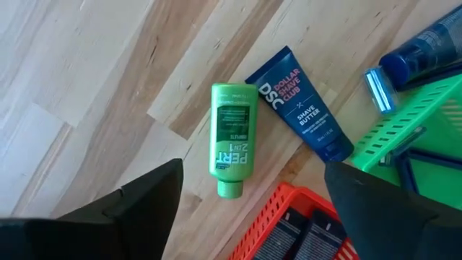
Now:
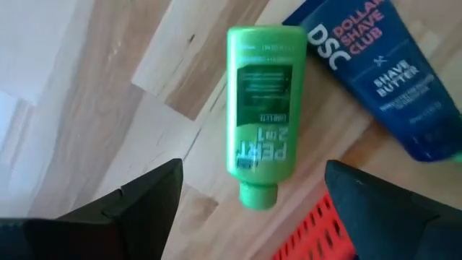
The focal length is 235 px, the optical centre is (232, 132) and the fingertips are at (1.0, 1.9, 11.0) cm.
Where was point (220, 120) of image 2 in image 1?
[205, 138]
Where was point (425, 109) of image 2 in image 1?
[325, 132]
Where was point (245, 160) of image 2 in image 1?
[221, 164]
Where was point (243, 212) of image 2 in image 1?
[220, 204]
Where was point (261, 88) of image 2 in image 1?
[231, 119]
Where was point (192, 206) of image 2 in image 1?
[183, 202]
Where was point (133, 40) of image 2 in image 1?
[150, 87]
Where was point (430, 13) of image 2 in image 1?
[329, 79]
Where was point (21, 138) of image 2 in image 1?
[59, 151]
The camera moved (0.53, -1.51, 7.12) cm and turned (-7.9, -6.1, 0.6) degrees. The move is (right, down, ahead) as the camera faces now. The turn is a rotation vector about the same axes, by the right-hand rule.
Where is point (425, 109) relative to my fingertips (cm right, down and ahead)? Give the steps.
Match in image 1: (325, 132)
Lens distortion: small
Without the rotation = (325, 132) rotated by (7.9, 6.1, -0.6) degrees = (356, 97)
Parallax in x = 356 − 425 = -69 px
Pixels from centre = 356 − 232 = 124 px
Depth = (focal length × move right − pixels from centre × move ahead) ÷ parallax = (235 × 0.53 − 124 × 7.12) ÷ (-69) = (124.55 − 882.88) ÷ (-69) = -758.33 ÷ (-69) = 11.0 cm
Right of the camera ≈ 9.2 cm
Down from the camera ≈ -1.1 cm
Offset = (right, down, depth) − fingertips = (9.2, -1.1, 11.0) − (1.0, 1.9, 11.0) = (8.2, -3.0, 0.0) cm
Between the fingers? no
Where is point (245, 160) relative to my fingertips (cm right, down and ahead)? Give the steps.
Match in image 1: (221, 164)
Lens distortion: small
Without the rotation = (221, 164) rotated by (7.9, 6.1, -0.6) degrees = (246, 131)
Parallax in y = 131 − 160 = -29 px
Pixels from centre = 131 − 132 = -1 px
Depth = (focal length × move down − pixels from centre × move ahead) ÷ parallax = (235 × (-1.51) − (-1) × 7.12) ÷ (-29) = (-354.85 − (-7.12)) ÷ (-29) = -347.73 ÷ (-29) = 12.0 cm
Right of the camera = (x − centre x) × depth ÷ focal length = (245 − 232) × 12.0 ÷ 235 = 0.7 cm
Down from the camera = (y − centre y) × depth ÷ focal length = (160 − 132) × 12.0 ÷ 235 = 1.4 cm
Offset = (right, down, depth) − fingertips = (0.7, 1.4, 12.0) − (1.0, 1.9, 11.0) = (-0.3, -0.5, 1.0) cm
Between the fingers? maybe
